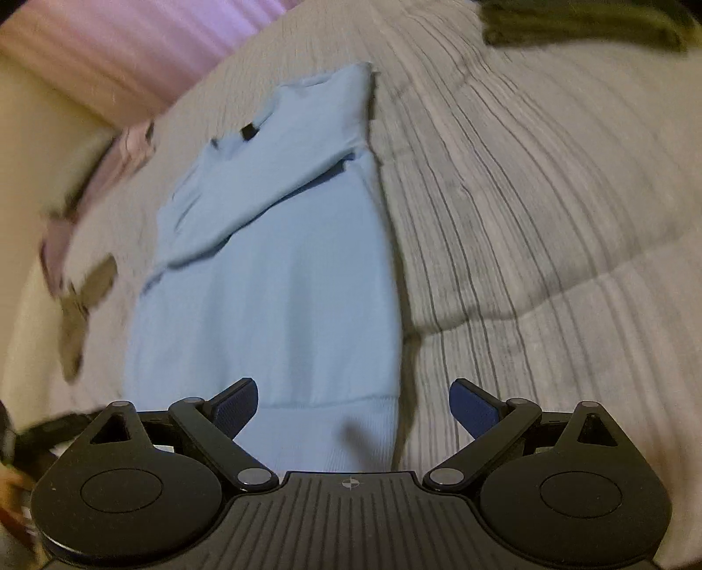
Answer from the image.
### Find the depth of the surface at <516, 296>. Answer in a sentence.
From the viewpoint of this photo, the surface at <516, 296> is 175 millimetres away.

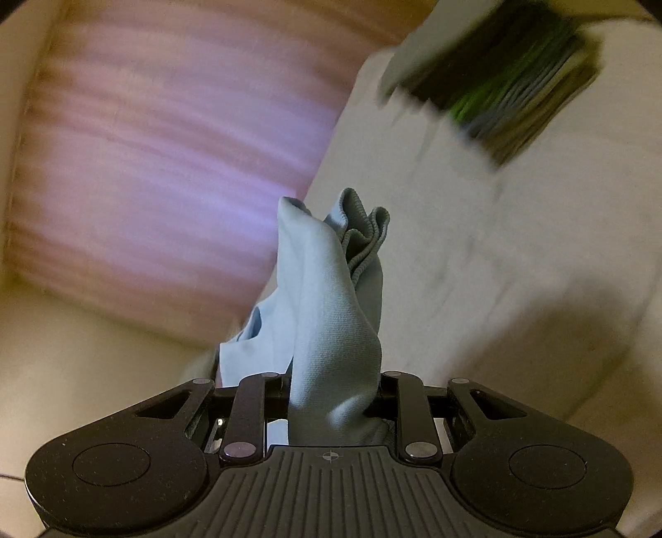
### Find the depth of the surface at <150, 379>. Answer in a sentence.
From the viewpoint of this photo, the surface at <150, 379> is 1634 millimetres away.

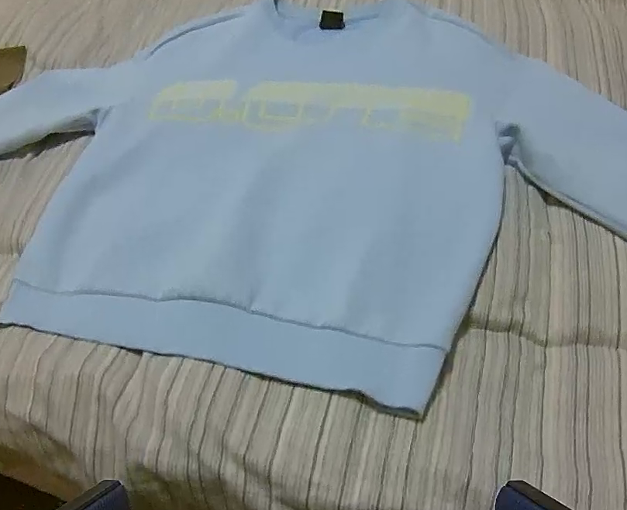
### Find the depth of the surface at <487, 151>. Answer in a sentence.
From the viewpoint of this photo, the surface at <487, 151> is 520 millimetres away.

